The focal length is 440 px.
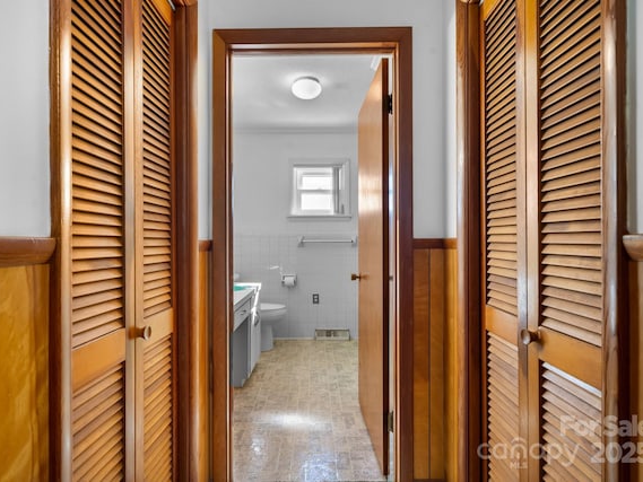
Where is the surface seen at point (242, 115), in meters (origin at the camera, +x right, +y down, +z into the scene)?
(-0.74, -1.17, 4.13)

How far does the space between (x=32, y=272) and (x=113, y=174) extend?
42 cm

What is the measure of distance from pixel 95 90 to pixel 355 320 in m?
3.95

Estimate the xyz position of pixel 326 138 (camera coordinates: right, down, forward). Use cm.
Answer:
(5, -108, 466)

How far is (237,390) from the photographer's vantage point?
10.2 feet

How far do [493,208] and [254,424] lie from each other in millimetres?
1852

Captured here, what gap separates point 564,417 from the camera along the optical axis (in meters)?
1.02

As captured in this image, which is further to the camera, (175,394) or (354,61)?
(354,61)

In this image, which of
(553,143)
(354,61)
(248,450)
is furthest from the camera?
(354,61)

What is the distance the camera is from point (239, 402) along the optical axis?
2893mm

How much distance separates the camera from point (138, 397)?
1206 millimetres

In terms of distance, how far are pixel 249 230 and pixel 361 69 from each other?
2.18 metres

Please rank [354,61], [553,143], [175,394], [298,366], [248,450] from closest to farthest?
[553,143], [175,394], [248,450], [354,61], [298,366]

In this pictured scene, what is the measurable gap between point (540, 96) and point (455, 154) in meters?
0.57

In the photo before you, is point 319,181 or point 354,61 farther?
point 319,181

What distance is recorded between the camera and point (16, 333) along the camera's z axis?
0.68 m

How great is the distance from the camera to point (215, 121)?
180 centimetres

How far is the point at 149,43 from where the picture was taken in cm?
134

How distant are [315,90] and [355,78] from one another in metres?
0.32

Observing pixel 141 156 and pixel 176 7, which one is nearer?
pixel 141 156

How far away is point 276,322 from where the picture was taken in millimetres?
4611

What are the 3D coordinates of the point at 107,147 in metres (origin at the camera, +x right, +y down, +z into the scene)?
(-0.50, -0.22, 1.04)

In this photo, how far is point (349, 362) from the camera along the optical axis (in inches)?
150
